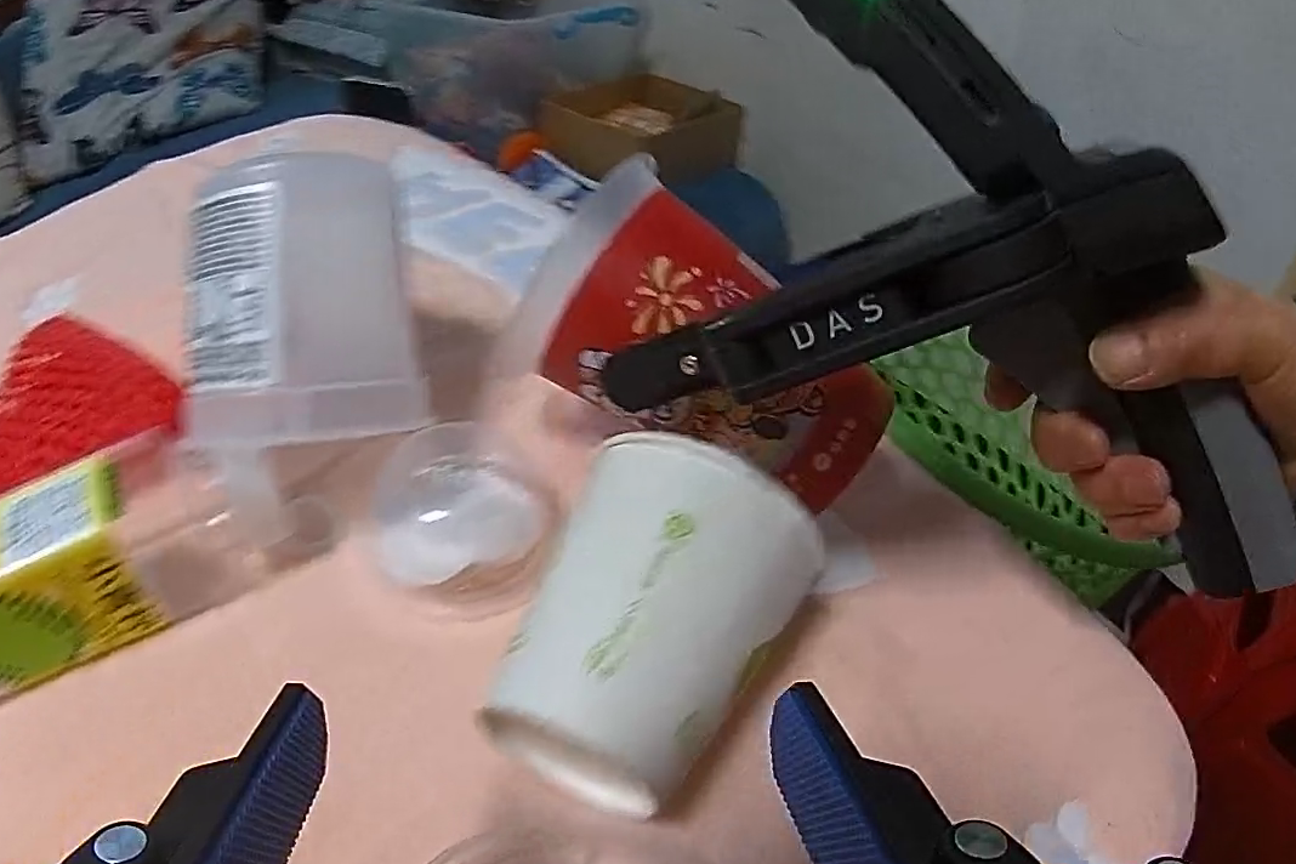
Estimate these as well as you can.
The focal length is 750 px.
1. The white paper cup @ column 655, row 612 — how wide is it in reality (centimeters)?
5.7 cm.
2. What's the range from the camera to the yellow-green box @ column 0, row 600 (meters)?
0.179 m.
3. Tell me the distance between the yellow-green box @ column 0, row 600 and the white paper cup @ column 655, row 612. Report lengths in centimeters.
18.8 cm.
